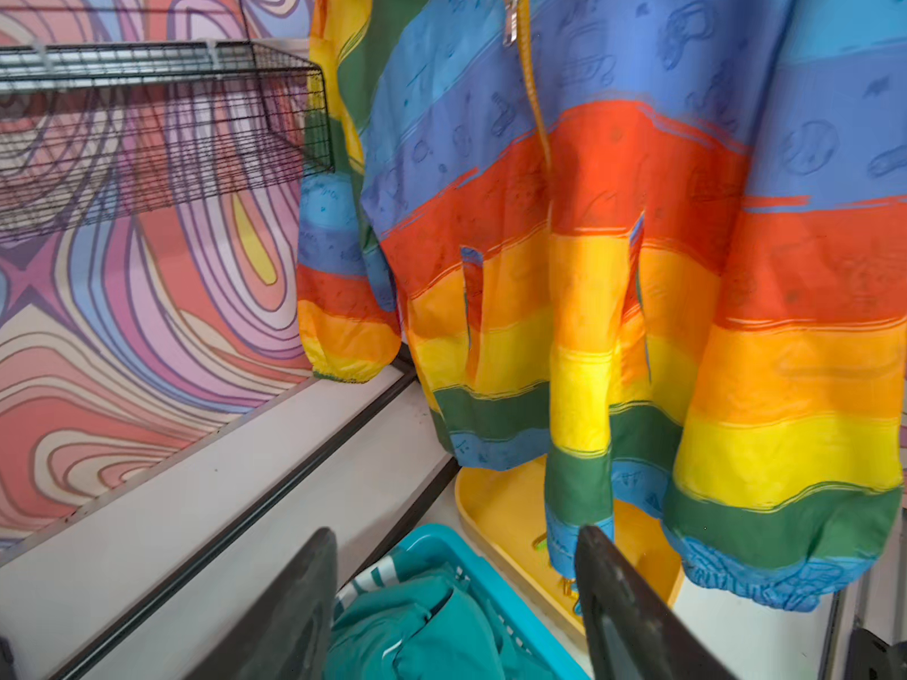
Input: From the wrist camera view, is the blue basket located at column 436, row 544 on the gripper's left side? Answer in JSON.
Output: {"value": true}
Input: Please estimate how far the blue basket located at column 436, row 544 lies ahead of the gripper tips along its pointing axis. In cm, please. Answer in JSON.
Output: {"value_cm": 18.5}
